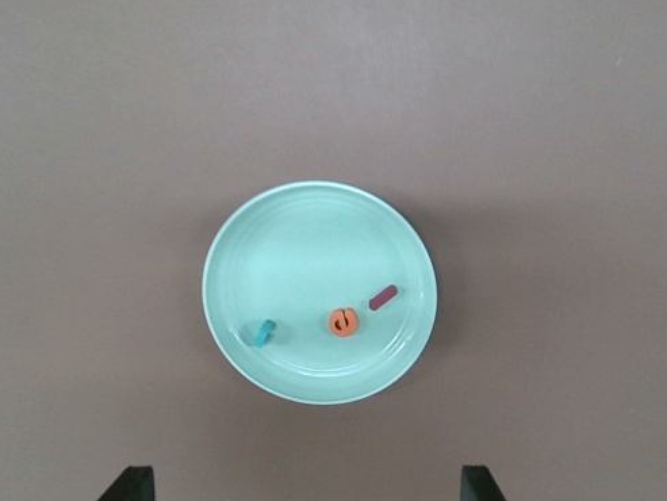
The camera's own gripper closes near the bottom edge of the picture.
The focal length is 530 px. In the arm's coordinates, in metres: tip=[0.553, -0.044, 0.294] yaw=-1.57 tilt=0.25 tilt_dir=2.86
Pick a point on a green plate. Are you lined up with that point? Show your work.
Green plate: pixel (309, 249)
Where the gripper would land: (354, 239)
Gap right in the picture ≈ -0.039 m
Gap up in the picture ≈ -0.010 m
Picture right, in the arm's axes = (cos(yaw), sin(yaw)) = (cos(-1.57), sin(-1.57)) = (0.001, -1.000)
Picture up, in the arm's axes = (-sin(yaw), cos(yaw)) = (1.000, 0.001)
Move = gap right × picture right + gap up × picture up = -0.039 × (0.001, -1.000) + (-0.010) × (1.000, 0.001) = (-0.010, 0.039) m
Goal = tip + move = (0.553, -0.044) + (-0.010, 0.039) = (0.543, -0.005) m
Distance to move = √((-0.010)² + 0.039²) = 0.040 m
Lined up (within 0.02 m)? 0.040 ≥ 0.02, so no
